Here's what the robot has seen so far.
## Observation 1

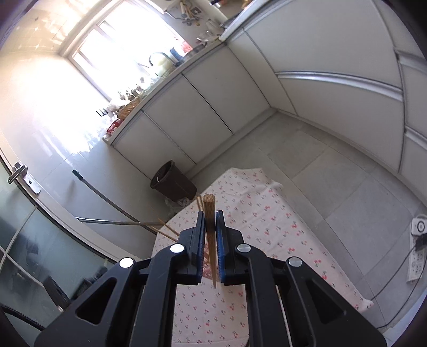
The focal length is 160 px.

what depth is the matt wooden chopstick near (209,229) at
About 0.114 m
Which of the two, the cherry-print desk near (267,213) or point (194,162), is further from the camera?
Point (194,162)
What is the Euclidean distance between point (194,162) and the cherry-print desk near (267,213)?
About 1.031 m
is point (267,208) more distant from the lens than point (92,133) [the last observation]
No
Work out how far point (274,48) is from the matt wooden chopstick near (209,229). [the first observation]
About 0.826 m
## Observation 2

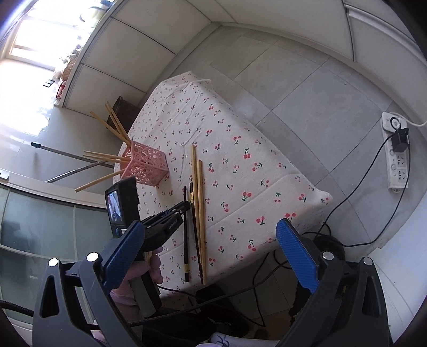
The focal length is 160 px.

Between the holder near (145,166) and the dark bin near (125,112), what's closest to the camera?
The holder
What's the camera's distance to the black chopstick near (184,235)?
About 0.305 m
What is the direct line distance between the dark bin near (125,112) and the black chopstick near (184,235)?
About 1.034 m
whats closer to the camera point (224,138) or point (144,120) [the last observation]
Point (224,138)
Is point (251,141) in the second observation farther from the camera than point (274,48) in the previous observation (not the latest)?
No
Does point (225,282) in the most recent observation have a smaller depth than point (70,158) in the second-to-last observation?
Yes
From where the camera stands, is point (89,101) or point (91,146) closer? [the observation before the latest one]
Point (91,146)
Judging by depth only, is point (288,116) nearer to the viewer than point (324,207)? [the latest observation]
No
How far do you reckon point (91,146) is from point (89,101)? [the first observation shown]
About 0.692 m
